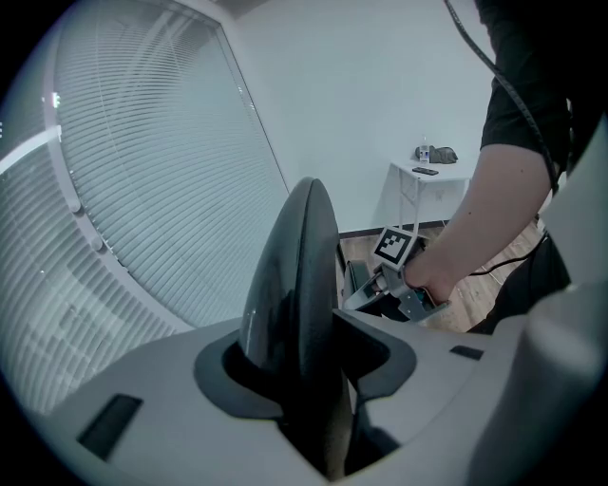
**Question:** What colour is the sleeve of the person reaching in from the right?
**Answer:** The sleeve is black.

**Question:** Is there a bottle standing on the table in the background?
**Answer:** Yes, a bottle is standing on the table.

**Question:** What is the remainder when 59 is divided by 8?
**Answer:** The remainder is 3.

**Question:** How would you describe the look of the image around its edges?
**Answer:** Dark, curved fisheye vignetting.

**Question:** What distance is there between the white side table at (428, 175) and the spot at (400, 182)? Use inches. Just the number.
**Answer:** 16.5

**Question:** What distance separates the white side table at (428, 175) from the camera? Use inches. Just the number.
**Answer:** 27.2

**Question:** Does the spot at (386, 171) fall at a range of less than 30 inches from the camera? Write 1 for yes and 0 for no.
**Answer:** 0

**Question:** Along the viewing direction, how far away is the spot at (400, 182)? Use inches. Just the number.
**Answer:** 43.0

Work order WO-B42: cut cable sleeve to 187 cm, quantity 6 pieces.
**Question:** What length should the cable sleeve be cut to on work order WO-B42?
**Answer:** The cable sleeve should be cut to 187 cm.

